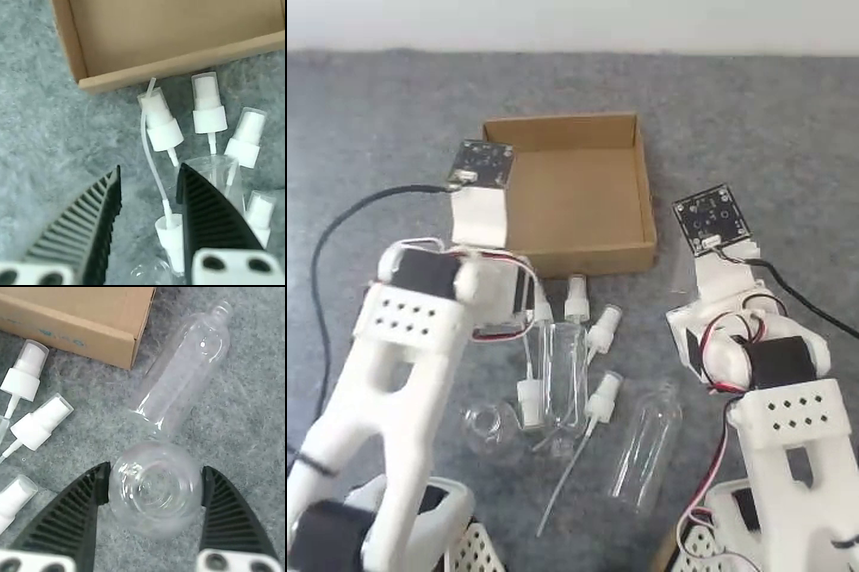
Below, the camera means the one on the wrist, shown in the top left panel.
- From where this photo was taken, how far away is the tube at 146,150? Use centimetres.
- About 20 cm
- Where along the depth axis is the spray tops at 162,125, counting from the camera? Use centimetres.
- About 19 cm
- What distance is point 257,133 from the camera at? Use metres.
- About 0.18 m
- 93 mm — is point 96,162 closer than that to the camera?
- No
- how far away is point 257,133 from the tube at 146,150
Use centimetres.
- About 8 cm
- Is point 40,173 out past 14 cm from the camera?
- Yes
